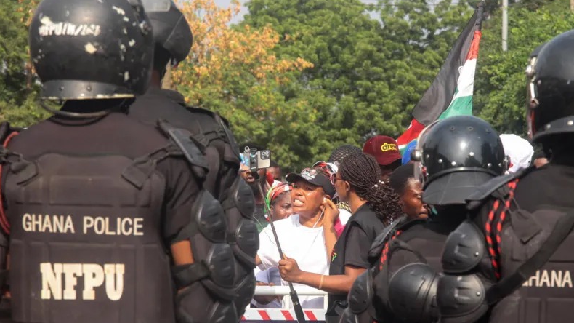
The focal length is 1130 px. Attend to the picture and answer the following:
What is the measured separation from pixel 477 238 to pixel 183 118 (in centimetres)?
162

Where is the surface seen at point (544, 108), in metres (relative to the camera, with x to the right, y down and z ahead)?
(0.93, -0.19, 4.09)

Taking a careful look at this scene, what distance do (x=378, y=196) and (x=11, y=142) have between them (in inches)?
129

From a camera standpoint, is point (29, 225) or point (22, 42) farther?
point (22, 42)

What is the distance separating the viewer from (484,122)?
5426 millimetres

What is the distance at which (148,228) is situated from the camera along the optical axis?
421cm

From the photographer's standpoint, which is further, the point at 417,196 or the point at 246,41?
the point at 246,41

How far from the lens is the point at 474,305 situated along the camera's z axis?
12.9 feet

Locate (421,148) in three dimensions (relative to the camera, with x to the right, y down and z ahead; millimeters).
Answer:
(641, -60, 5371)

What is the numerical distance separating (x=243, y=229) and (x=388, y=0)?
48.6 m

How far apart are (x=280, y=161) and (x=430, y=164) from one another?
34906 millimetres

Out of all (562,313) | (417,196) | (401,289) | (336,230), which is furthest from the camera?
(336,230)

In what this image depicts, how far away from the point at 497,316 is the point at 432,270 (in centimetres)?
89

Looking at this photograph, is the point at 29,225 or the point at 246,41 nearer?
the point at 29,225

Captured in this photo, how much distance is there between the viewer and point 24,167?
4.24 meters

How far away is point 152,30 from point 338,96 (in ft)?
145

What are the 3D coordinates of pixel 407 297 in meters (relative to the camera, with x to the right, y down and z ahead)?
(0.51, 0.57, 4.77)

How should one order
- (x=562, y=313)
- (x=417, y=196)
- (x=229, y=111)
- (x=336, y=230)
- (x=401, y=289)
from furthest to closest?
(x=229, y=111) → (x=336, y=230) → (x=417, y=196) → (x=401, y=289) → (x=562, y=313)

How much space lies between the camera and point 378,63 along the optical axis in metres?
49.0

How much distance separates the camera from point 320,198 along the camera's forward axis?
8.37m

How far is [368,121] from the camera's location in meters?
46.3

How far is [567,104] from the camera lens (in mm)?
4018

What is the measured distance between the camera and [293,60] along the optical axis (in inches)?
1703
